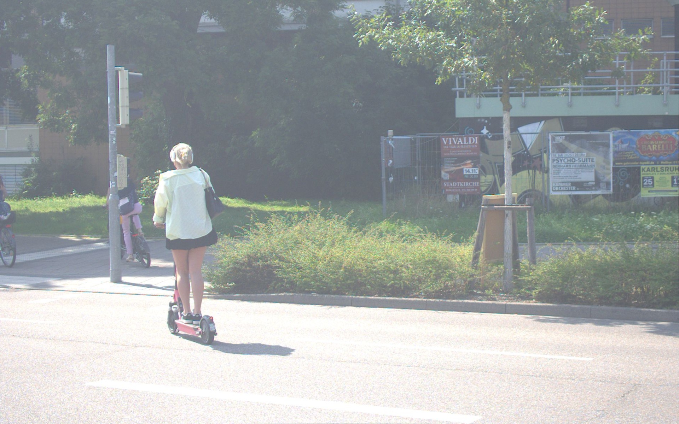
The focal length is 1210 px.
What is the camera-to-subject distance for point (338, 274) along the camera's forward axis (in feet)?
50.4

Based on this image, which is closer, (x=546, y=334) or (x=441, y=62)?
(x=546, y=334)

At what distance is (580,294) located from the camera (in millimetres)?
14027

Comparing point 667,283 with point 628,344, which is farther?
point 667,283

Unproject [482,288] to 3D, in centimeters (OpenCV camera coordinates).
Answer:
(180, 100, 1505)

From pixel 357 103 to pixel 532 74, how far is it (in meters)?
14.1

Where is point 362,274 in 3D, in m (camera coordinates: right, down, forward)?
(0.32, 0.85, 15.38)

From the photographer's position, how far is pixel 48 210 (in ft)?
110

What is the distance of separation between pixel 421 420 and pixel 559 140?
1639cm

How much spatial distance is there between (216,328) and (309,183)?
29281 mm

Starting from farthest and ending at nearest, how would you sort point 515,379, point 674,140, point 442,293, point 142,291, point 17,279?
1. point 674,140
2. point 17,279
3. point 142,291
4. point 442,293
5. point 515,379

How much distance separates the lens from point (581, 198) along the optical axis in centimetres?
2445

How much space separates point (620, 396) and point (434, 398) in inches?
54.9

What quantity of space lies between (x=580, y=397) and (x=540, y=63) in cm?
644

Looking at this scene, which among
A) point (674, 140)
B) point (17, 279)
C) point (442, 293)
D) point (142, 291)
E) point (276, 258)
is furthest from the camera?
point (674, 140)

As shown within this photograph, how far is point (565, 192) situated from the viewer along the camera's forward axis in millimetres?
23768

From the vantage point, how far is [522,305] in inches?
556

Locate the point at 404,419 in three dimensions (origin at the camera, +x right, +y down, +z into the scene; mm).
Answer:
(441, 1391, 7989)

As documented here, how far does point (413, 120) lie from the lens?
33.1 metres

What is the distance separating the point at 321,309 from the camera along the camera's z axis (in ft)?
49.0

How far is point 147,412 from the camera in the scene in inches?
323

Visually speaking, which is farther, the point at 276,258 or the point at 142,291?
the point at 142,291

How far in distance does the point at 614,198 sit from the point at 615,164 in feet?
4.03
